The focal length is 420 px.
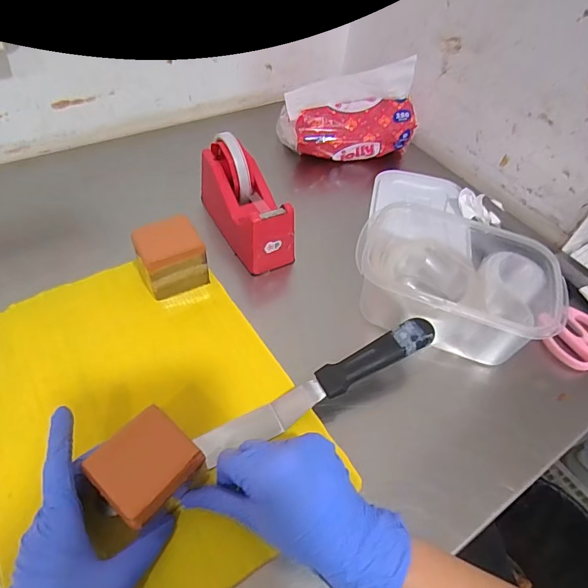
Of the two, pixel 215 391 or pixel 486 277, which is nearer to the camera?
pixel 215 391

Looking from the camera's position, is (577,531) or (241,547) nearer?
(241,547)

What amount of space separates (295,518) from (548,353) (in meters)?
0.333

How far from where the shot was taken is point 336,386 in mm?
368

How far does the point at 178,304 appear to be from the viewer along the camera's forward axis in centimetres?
44.2

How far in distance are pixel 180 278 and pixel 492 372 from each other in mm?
340

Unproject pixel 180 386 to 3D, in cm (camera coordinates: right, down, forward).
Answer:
(-10.5, 8.5, 38.4)

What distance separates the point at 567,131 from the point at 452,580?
19.75 inches

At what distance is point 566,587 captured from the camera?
76.4 cm

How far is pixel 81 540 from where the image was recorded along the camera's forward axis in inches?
10.26

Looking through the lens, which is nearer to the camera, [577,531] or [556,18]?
[556,18]

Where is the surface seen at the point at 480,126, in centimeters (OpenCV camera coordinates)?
(26.8, -24.0, 60.0)

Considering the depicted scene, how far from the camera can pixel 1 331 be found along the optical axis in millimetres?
397

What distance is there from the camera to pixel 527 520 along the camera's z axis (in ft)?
2.672

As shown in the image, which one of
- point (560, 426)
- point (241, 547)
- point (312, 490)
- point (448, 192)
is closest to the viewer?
point (312, 490)

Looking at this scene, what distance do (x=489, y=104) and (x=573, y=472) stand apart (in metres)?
0.743

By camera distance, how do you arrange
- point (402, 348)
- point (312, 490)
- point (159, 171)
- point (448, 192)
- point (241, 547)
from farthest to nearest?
1. point (159, 171)
2. point (448, 192)
3. point (402, 348)
4. point (241, 547)
5. point (312, 490)

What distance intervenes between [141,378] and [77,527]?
0.460 ft

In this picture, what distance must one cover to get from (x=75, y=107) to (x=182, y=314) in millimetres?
366

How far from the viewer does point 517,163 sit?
0.573 m

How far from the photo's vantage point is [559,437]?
42.0cm

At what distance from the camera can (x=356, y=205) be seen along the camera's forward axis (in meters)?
0.651

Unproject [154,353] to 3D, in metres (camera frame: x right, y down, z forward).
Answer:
(-0.135, 0.057, 0.404)
